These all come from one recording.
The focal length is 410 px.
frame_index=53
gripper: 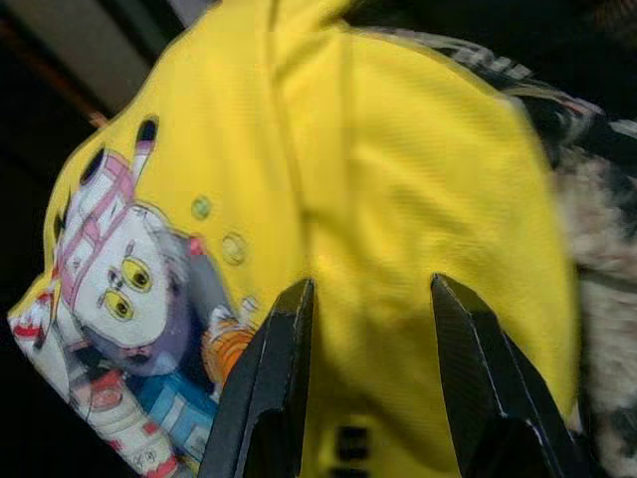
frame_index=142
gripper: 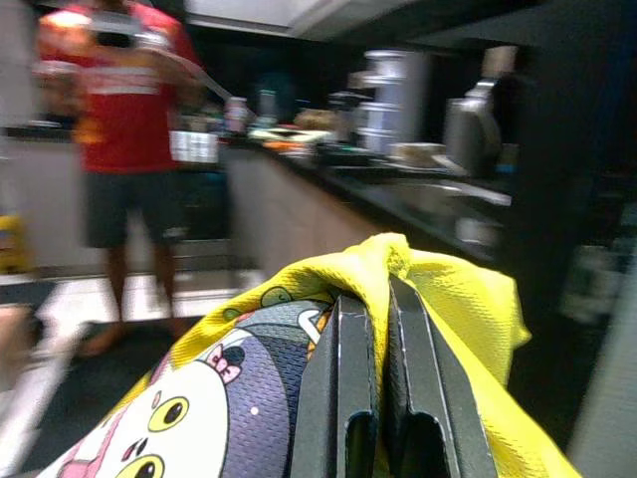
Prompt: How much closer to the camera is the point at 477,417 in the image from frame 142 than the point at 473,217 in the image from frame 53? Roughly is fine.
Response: 5 centimetres

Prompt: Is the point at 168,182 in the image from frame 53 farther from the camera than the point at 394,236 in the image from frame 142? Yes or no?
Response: Yes

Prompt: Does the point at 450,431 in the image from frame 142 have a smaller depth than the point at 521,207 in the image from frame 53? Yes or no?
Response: Yes

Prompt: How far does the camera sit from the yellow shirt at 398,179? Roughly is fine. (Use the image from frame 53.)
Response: 13 centimetres

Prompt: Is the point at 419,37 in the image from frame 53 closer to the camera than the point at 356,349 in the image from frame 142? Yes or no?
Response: No

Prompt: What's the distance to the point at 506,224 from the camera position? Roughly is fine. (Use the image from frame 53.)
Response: 12 centimetres

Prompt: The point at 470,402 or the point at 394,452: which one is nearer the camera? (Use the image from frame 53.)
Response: The point at 470,402

